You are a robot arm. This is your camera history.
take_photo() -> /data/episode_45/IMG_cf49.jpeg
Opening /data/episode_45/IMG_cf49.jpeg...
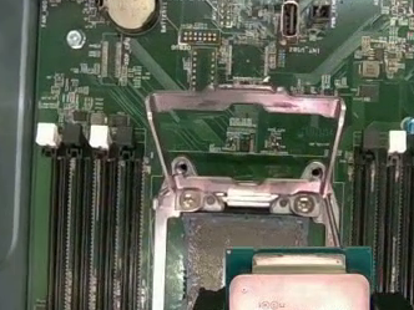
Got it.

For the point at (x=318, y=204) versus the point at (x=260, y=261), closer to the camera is the point at (x=260, y=261).
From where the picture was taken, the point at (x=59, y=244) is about 22cm away.
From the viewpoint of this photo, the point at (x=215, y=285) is 21cm away.
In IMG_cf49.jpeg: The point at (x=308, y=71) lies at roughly 20cm from the camera.
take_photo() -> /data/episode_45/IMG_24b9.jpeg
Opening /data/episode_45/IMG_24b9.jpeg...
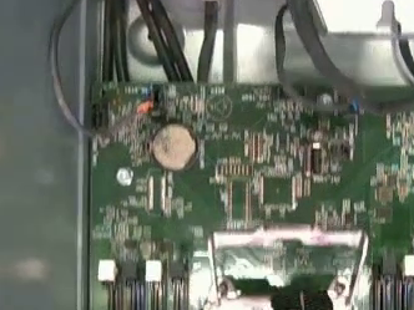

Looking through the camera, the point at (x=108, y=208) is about 25cm away.
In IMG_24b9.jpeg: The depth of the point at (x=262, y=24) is 25cm.
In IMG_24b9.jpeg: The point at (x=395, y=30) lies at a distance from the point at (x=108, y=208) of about 16cm.
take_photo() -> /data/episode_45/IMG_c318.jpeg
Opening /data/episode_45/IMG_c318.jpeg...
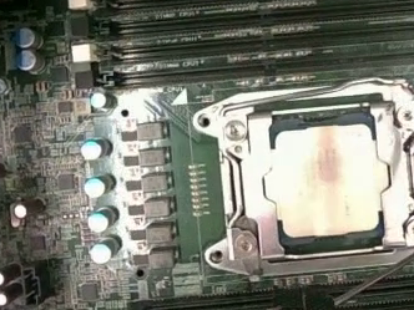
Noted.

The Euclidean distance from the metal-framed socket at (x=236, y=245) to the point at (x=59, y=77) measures 10cm.
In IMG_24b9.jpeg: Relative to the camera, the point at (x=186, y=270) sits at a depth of 24cm.
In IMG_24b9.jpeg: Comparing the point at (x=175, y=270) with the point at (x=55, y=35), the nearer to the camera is the point at (x=55, y=35).
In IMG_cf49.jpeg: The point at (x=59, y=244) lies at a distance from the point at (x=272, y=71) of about 12cm.
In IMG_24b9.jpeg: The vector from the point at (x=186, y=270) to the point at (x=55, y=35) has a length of 12cm.
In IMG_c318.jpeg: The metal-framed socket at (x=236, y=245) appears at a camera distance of 20cm.
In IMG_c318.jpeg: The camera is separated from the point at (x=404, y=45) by 19cm.
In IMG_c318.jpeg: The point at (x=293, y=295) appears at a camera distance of 21cm.
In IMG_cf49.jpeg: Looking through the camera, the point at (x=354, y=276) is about 14cm away.
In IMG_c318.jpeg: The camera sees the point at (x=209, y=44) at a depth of 20cm.
